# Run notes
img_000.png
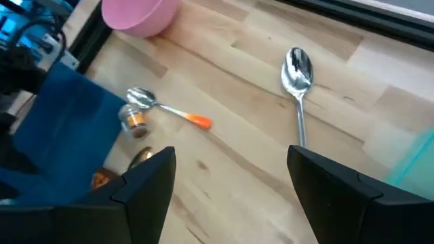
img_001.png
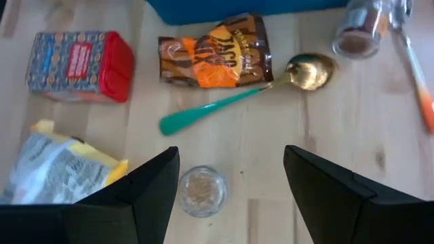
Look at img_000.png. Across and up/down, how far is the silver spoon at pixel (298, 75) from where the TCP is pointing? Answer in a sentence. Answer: Aiming the tool tip at the silver spoon at pixel (298, 75) without moving forward requires 9.6 cm to the right and 1.1 cm up.
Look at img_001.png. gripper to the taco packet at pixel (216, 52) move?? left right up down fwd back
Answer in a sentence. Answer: Relative to the gripper's fingertips, the taco packet at pixel (216, 52) is positioned 1.0 cm to the left, 4.2 cm up and 14.2 cm forward.
